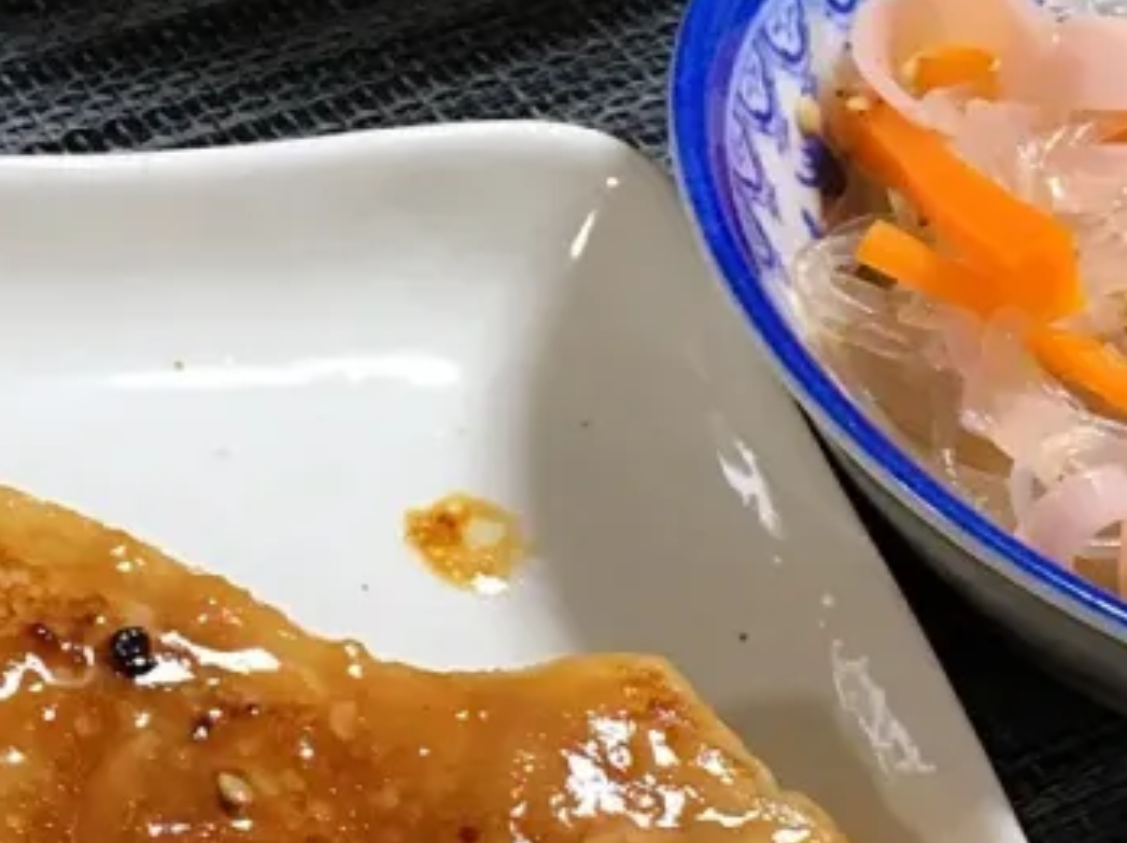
(1) How far off is the shredded carrot located at x=963, y=208 from whoever took this picture? A rough figure will do.
Solution: The depth is 0.36 m.
